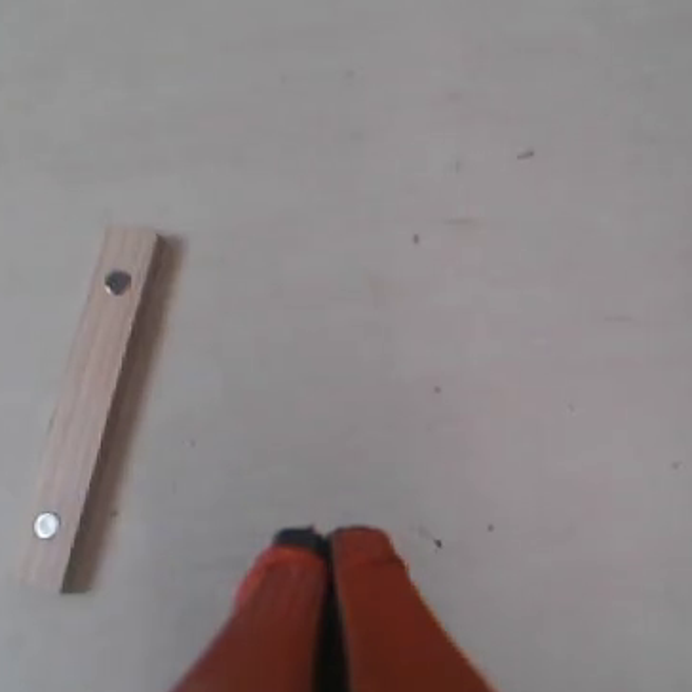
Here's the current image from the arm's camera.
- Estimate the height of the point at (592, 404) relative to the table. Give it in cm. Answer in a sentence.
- It's 0.0 centimetres up.
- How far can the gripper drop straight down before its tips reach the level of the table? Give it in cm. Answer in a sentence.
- The drop is 13.4 centimetres.
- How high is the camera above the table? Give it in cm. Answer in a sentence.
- It's 25.6 centimetres up.
